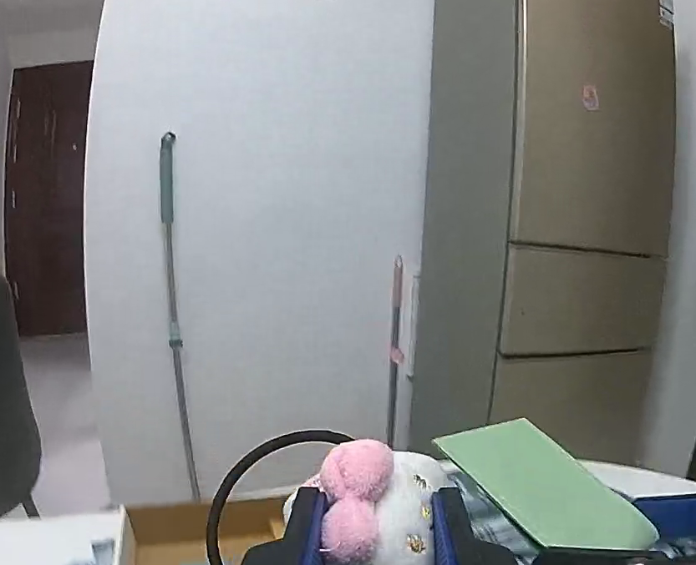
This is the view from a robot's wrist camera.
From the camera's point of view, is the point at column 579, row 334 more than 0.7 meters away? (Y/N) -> Y
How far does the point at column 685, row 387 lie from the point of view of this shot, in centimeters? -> 141.7
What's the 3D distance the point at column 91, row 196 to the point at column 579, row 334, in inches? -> 50.2
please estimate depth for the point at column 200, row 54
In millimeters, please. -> 1257
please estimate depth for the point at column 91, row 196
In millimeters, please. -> 1227
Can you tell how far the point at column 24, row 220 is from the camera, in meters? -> 3.387
